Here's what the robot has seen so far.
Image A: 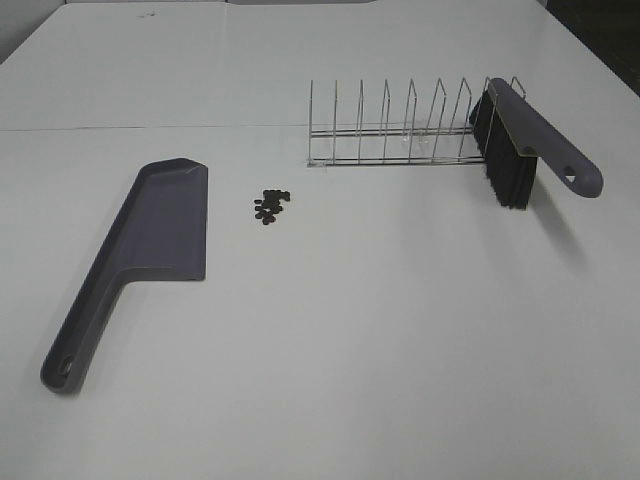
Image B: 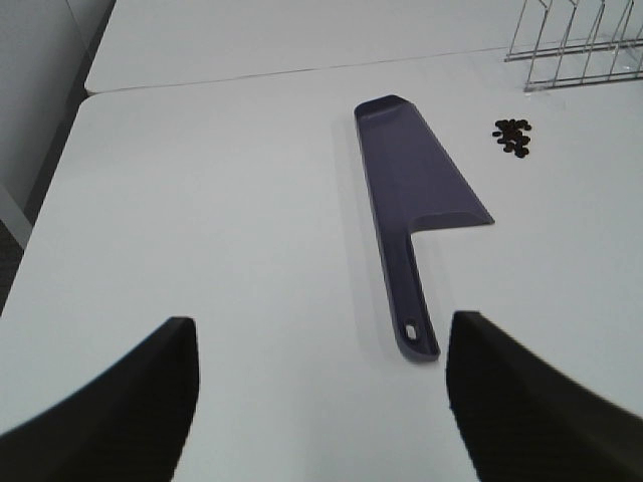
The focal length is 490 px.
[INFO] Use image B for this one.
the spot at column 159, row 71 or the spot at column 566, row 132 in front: The spot at column 566, row 132.
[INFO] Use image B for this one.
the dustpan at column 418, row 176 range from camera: 0.521 m.
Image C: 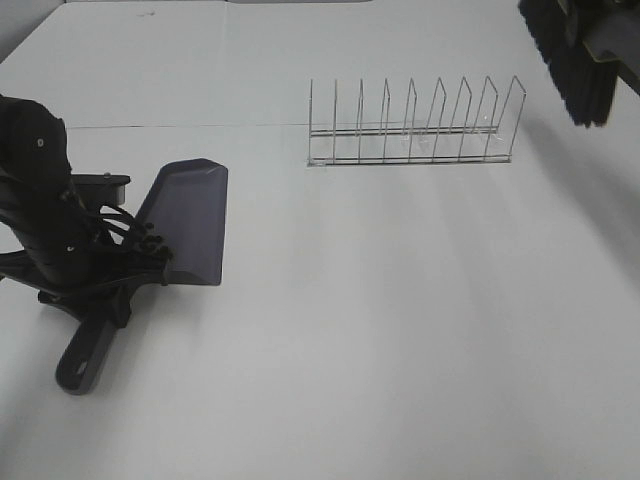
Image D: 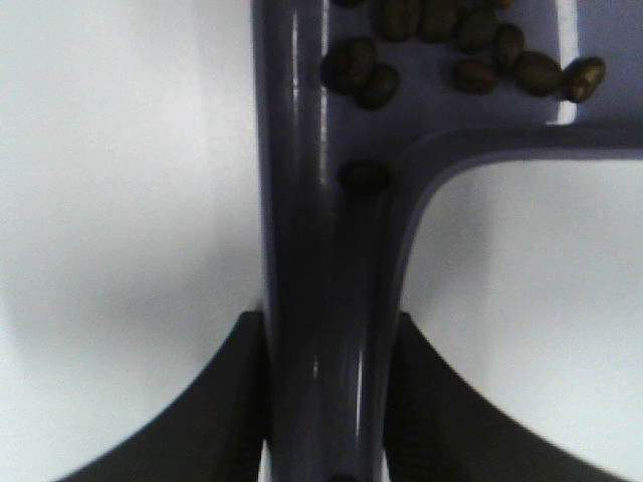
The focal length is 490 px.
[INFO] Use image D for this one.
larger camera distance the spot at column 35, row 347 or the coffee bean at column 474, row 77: The spot at column 35, row 347.
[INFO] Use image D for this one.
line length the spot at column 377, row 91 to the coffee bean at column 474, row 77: 0.021 m.
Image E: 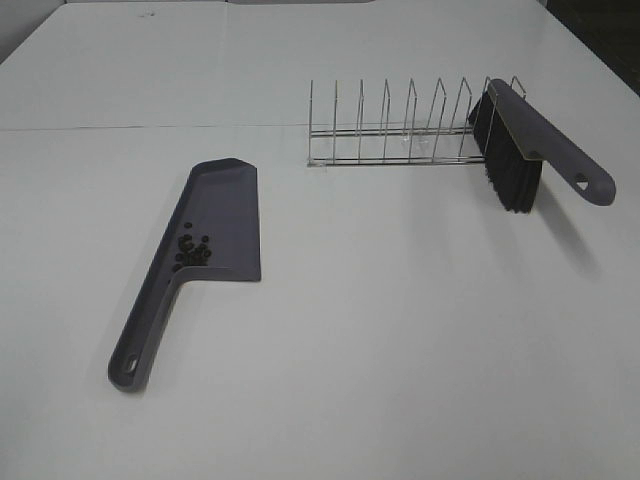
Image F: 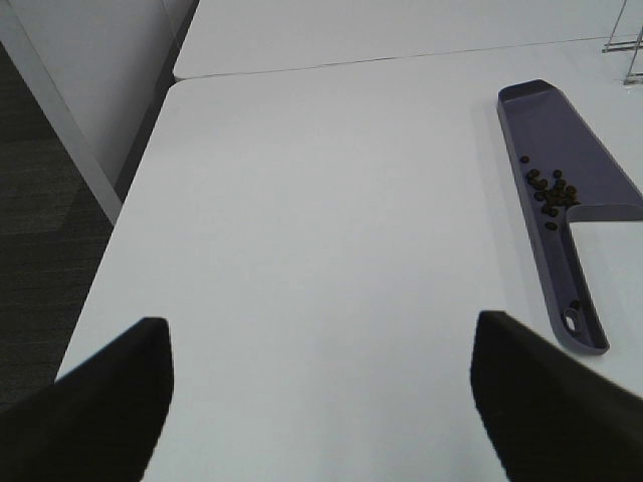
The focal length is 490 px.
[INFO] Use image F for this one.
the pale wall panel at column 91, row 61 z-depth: 0.587 m.
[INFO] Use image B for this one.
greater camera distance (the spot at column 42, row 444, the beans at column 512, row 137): The beans at column 512, row 137.
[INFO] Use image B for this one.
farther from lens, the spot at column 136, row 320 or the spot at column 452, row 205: The spot at column 452, row 205.
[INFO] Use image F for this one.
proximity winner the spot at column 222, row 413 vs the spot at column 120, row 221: The spot at column 222, row 413.
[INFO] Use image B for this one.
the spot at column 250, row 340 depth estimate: 0.408 m.
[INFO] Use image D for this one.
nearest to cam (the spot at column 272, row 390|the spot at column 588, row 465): The spot at column 588, row 465.
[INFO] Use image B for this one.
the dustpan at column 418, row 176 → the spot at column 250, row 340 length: 0.244 m.
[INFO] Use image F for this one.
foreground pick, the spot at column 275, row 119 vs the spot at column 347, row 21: The spot at column 275, row 119.
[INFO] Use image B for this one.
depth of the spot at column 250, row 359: 0.398 m.
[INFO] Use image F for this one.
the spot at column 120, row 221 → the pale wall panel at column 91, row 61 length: 0.210 m.
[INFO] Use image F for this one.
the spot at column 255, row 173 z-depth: 0.540 m.
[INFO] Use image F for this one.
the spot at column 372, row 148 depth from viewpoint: 0.545 m.
